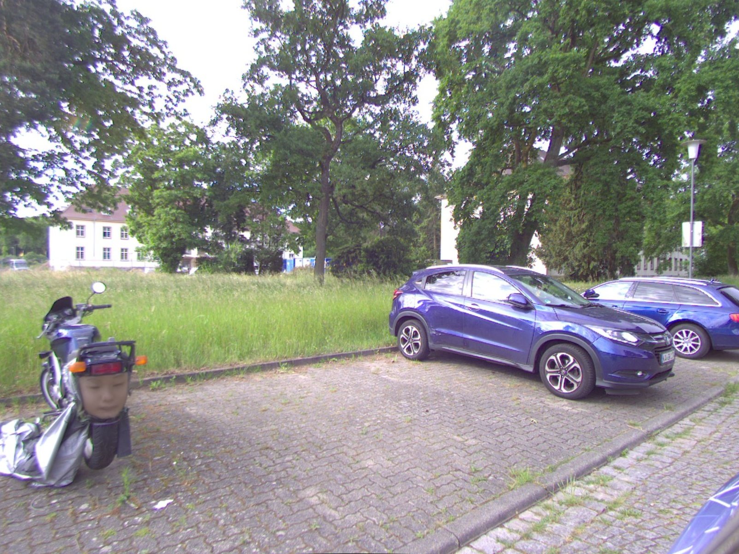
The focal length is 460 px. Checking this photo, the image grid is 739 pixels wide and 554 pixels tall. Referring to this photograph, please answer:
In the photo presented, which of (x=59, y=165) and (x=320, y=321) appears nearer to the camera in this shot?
(x=320, y=321)

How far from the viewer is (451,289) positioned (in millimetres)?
7690

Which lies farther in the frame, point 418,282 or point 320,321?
point 320,321

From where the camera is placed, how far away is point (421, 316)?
299 inches

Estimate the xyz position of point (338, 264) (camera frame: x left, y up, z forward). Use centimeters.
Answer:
(244, 91, 3594)

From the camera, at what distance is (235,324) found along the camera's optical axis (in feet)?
23.9

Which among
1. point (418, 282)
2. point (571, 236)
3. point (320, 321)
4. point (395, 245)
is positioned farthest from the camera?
point (571, 236)

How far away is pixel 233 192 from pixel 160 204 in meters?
27.6

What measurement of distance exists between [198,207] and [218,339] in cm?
4930

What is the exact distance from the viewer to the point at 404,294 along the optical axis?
25.9 ft

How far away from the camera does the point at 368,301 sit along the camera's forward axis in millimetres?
9714

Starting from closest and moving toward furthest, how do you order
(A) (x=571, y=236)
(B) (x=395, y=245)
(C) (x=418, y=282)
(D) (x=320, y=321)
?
1. (C) (x=418, y=282)
2. (D) (x=320, y=321)
3. (B) (x=395, y=245)
4. (A) (x=571, y=236)

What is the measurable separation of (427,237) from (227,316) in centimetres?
6430

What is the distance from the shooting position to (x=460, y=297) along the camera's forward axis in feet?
23.0

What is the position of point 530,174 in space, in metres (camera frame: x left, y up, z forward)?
(-8.56, 5.23, 24.63)

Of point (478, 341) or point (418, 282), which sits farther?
point (418, 282)

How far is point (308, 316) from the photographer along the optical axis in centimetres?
850

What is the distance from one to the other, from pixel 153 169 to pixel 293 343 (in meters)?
47.9

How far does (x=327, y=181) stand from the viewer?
81.3 feet

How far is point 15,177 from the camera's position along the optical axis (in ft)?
67.6

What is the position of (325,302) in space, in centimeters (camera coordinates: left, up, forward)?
(91, -51, 955)

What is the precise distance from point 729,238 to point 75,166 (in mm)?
57451

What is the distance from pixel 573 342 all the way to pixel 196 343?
514cm
